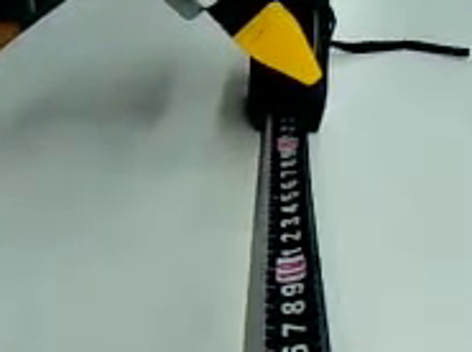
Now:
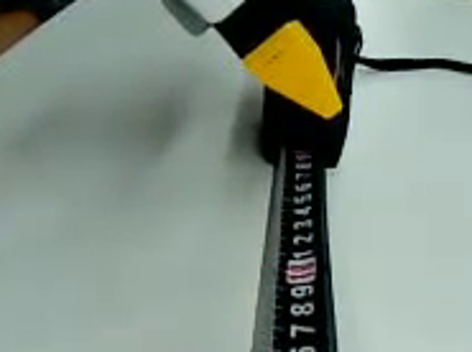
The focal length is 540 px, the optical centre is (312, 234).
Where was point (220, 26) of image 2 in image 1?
[212, 9]
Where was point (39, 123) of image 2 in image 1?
[42, 108]
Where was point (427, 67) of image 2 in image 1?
[400, 49]
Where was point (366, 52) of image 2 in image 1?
[339, 35]
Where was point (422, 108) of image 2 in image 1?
[398, 87]
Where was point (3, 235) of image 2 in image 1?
[18, 200]
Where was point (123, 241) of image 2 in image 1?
[130, 197]
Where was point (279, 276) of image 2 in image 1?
[272, 212]
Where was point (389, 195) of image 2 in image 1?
[364, 153]
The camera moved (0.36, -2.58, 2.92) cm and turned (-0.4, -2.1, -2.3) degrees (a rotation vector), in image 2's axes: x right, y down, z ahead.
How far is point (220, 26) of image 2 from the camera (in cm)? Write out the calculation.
Match in image 1: (212, 9)
Lens distortion: too large to triangulate
Depth ≈ 22.7 cm
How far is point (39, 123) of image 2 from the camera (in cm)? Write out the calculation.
Match in image 1: (42, 108)
Lens distortion: too large to triangulate
Depth ≈ 30.4 cm
